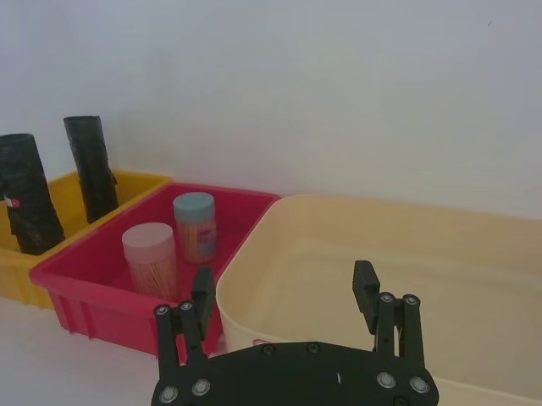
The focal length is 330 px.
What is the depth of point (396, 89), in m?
0.37
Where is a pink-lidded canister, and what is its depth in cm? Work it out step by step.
Pixel: (149, 241)
Edges: (129, 265), (175, 260)
Apparent size = √((175 − 129)² + (265 − 260)²) = 46 px
Physical size ≈ 4.4 cm
Depth = focal length × physical size ÷ apparent size = 330 × 4.4 ÷ 46 = 31.6 cm
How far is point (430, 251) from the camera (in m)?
0.41
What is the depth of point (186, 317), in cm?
14.3
